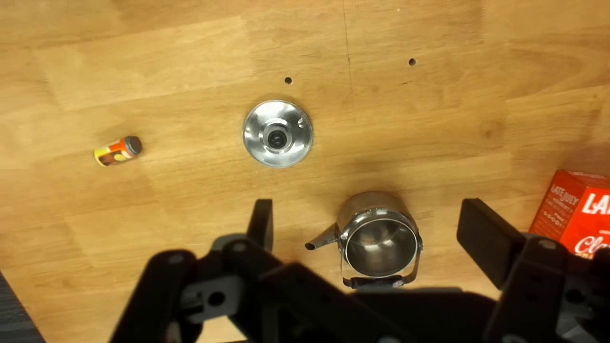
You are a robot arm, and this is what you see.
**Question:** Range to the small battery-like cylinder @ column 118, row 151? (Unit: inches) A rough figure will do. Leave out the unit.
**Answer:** 18

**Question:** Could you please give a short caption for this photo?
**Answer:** Gripper above objects on a wooden table

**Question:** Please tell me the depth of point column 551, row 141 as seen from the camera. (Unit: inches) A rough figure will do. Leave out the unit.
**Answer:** 19

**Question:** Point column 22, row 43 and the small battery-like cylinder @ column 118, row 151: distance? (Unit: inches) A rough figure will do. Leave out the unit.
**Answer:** 7

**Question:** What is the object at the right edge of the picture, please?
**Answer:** A red box with white lettering

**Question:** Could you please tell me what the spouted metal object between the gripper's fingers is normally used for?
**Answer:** It is normally used for heating and pouring water.

